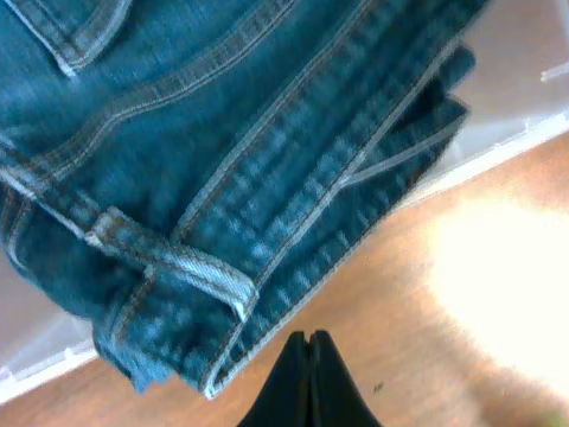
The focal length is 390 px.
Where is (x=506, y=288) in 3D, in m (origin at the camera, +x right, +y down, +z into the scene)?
(0.217, 0.074, 0.358)

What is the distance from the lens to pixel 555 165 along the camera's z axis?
0.359m

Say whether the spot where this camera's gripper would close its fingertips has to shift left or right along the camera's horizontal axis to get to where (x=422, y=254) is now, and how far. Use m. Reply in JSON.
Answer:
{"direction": "right", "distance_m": 0.122}

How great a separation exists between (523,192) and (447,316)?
14.1cm

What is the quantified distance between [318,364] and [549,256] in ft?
1.267

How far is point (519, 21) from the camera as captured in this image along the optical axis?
13.74 inches

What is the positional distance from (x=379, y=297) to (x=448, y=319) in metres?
0.073

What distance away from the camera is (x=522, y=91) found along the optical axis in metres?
0.352

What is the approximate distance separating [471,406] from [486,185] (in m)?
0.215

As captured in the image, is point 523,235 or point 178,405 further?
point 523,235

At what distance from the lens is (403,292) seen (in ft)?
1.137

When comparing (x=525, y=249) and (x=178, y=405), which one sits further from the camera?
(x=525, y=249)

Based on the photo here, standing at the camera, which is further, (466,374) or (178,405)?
(466,374)

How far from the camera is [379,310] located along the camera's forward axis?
0.345 metres

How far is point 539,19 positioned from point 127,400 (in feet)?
1.666

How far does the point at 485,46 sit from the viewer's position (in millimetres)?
346

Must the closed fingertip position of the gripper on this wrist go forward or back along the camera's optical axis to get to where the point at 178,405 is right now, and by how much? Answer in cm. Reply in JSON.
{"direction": "forward", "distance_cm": 23.3}

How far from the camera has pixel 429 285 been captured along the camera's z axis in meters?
0.349

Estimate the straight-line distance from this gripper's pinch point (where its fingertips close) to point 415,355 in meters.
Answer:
0.297

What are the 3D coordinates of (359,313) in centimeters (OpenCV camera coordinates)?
(6.8, 9.0, 34.3)

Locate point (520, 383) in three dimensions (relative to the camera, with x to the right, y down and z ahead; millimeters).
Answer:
(236, 170, 364)

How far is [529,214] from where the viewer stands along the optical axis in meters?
0.358

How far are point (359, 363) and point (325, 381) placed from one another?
303mm

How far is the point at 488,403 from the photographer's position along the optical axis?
36.1 centimetres

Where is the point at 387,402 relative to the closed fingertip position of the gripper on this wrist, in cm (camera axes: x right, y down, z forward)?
(8.9, 14.2, 25.4)
